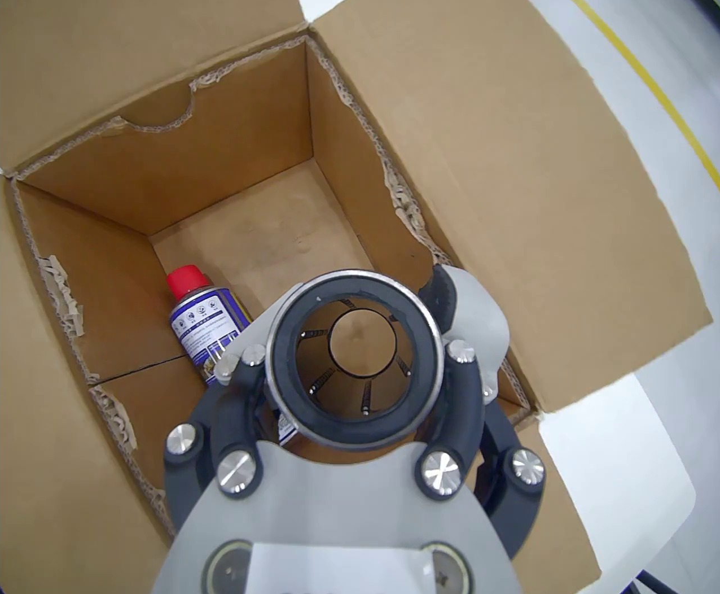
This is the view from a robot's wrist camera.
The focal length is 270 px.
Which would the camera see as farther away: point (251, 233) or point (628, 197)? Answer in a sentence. Point (251, 233), it's more distant.
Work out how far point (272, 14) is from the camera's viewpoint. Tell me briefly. Around 15.5 cm.
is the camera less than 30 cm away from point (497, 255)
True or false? true
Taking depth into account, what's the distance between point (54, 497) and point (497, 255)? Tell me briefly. Best guess: 29.8 cm.
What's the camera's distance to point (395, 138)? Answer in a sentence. The camera is 16.9 cm from point (395, 138).
